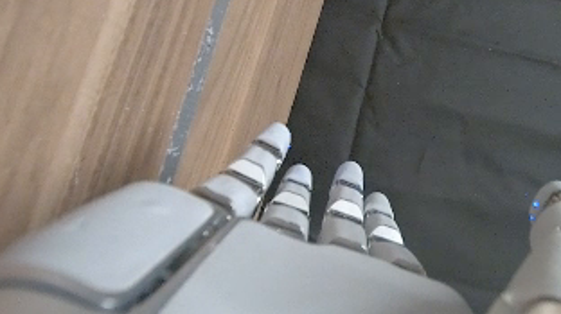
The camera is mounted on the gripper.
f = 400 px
<question>distance from camera to pixel (391, 162)? I need it in cm. Just the number.</question>
<answer>49.3</answer>
<question>From the camera, how far is pixel (214, 13)? I need it in cm. Just the number.</question>
<answer>25.1</answer>
<question>Is pixel (49, 173) more remote from the camera than pixel (434, 262)?</question>
<answer>no</answer>
<question>Which sits further from the lens, pixel (486, 40) or pixel (26, 192)?</question>
<answer>pixel (486, 40)</answer>
<question>How far into the scene is pixel (378, 88), counting from the camera? I need it in cm. Just the number.</question>
<answer>49.9</answer>
